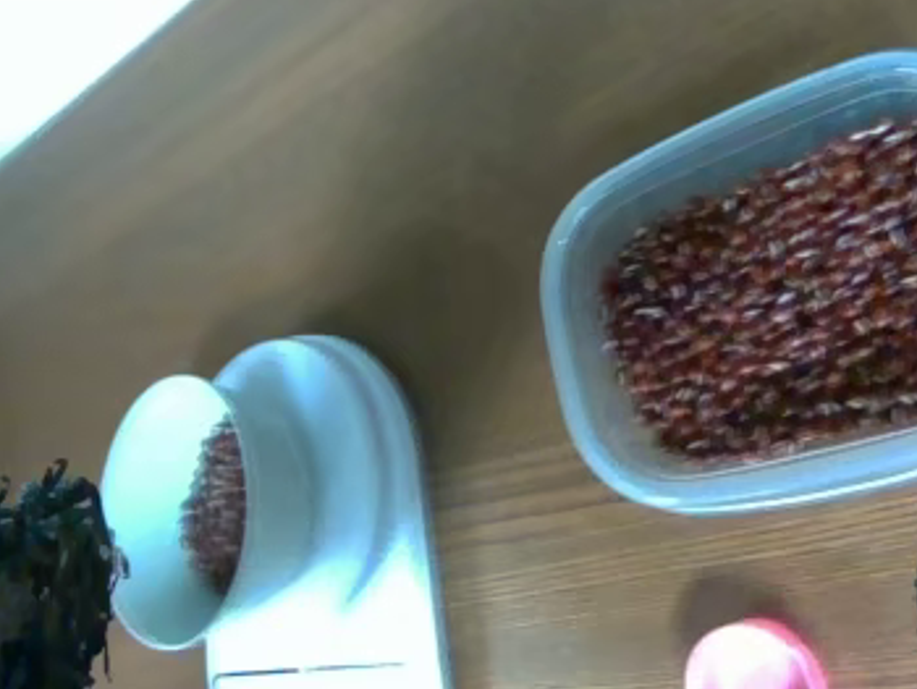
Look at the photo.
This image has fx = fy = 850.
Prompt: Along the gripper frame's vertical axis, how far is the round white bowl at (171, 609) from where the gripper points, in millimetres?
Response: down by 263 millimetres

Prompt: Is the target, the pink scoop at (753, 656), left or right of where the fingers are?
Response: right

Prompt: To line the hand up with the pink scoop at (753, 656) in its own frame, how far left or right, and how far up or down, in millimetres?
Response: right by 80 millimetres; down by 198 millimetres

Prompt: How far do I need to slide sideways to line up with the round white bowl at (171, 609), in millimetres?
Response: left by 170 millimetres

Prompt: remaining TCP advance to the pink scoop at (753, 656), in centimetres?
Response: 14.0 centimetres

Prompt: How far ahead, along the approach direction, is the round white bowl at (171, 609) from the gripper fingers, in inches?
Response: 8.4 inches

